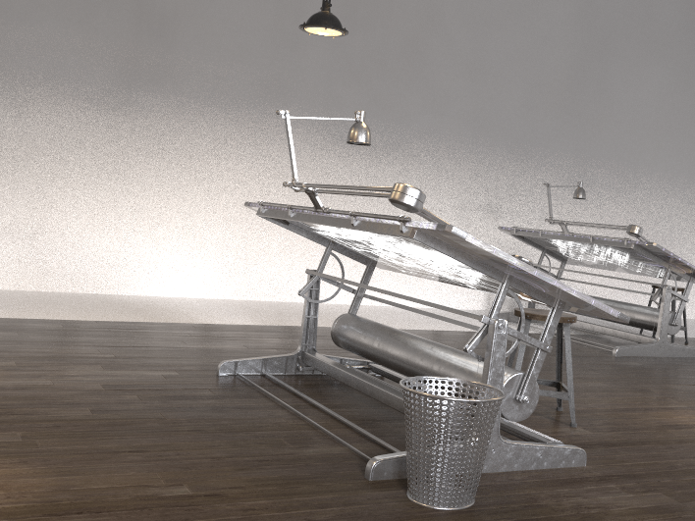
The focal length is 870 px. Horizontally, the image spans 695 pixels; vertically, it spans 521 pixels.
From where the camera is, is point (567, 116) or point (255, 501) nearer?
point (255, 501)

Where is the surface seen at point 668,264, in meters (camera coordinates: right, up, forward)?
(2.60, -0.03, 6.91)

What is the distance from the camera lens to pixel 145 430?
340cm

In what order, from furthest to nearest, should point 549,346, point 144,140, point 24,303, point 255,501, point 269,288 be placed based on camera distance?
point 269,288 > point 144,140 > point 24,303 > point 549,346 > point 255,501

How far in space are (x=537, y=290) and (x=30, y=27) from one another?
17.6ft

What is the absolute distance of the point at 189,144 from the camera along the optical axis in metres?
7.75

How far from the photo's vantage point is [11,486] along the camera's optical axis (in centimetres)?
266

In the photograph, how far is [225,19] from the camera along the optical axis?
7771 millimetres

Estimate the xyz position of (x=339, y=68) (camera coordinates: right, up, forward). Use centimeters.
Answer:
(-8, 183, 828)

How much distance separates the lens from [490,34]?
8985mm

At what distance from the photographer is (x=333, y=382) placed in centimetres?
466

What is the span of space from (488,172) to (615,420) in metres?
5.10

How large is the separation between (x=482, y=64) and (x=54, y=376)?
611 cm

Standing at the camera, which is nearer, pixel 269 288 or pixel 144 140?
pixel 144 140

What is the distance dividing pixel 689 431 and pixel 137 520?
2.90 m

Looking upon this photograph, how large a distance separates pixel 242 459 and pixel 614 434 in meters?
1.87

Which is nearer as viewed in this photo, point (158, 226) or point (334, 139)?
point (158, 226)

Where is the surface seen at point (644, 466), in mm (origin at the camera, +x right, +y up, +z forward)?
(1219, -846, 3511)

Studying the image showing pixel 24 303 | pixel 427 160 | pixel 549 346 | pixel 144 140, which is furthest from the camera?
pixel 427 160

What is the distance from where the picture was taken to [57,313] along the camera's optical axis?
6202mm

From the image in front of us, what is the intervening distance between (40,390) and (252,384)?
39.2 inches

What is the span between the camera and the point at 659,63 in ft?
32.9

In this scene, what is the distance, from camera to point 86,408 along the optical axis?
12.0 ft
